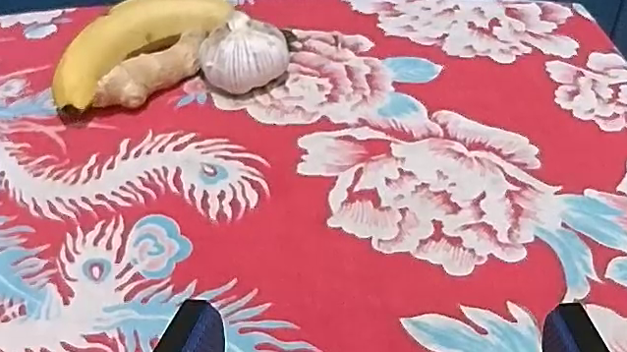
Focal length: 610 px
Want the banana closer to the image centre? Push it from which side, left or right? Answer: left
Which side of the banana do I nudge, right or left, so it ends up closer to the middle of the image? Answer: left
